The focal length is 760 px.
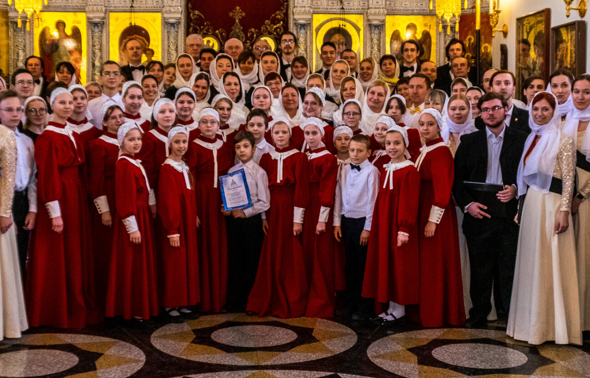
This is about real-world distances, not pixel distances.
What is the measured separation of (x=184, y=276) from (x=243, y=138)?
1.23m

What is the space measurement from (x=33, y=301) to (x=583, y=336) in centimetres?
424

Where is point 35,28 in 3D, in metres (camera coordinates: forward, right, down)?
(14.60, -5.11, -3.14)

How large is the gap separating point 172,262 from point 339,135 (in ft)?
5.70

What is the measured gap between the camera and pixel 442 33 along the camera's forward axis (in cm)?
1541

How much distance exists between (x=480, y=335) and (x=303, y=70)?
151 inches

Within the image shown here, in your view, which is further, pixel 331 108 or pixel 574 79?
pixel 331 108

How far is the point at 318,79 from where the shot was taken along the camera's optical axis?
25.6 feet

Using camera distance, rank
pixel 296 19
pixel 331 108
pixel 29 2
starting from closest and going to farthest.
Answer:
1. pixel 331 108
2. pixel 29 2
3. pixel 296 19

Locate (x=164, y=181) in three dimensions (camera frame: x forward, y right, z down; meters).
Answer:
(6.16, -1.06, -0.07)

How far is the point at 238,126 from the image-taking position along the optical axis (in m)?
7.33

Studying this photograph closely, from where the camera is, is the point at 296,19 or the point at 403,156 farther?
the point at 296,19

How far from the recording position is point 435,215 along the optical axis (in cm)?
595

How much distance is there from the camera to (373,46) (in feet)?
50.3

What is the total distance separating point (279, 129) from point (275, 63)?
239 cm

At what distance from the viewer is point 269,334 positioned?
19.5 feet

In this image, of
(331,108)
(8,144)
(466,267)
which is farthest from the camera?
(331,108)

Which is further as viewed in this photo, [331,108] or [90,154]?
[331,108]

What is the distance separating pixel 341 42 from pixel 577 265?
10.2 m

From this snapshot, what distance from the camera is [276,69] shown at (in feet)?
28.2

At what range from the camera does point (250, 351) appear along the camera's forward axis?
5.56 meters

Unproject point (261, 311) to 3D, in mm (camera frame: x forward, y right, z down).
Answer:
(6452, -282, 1011)

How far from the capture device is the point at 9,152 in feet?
17.9
